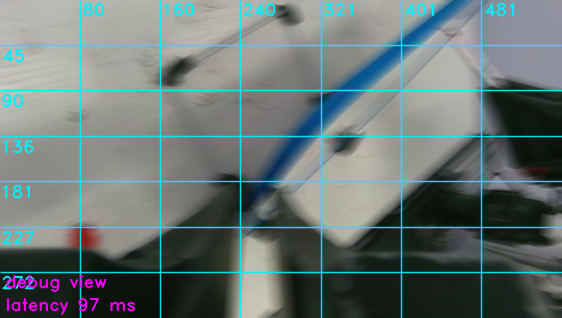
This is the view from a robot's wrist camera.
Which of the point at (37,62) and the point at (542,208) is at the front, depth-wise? the point at (37,62)
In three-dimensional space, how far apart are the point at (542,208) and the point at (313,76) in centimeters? 40.2 centimetres
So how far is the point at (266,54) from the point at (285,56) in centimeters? 2.6 centimetres
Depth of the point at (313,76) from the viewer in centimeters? 36.0 centimetres
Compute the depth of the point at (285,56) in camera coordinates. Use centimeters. 33.0 centimetres
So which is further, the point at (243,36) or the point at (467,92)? the point at (467,92)
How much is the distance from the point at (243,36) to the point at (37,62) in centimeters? 16.2 centimetres
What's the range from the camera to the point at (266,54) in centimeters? 31.2 centimetres
